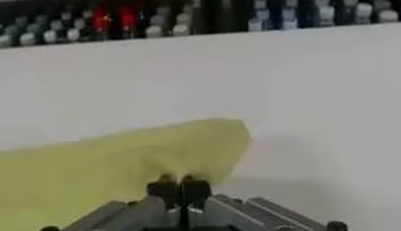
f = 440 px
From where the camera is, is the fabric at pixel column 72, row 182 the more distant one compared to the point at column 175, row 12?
No

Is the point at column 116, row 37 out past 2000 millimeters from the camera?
No

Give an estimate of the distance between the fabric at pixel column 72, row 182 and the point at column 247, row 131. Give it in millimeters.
148 millimeters

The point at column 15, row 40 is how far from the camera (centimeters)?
121.0 centimeters

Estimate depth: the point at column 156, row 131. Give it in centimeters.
37.9 centimeters

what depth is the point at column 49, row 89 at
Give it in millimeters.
475 millimeters

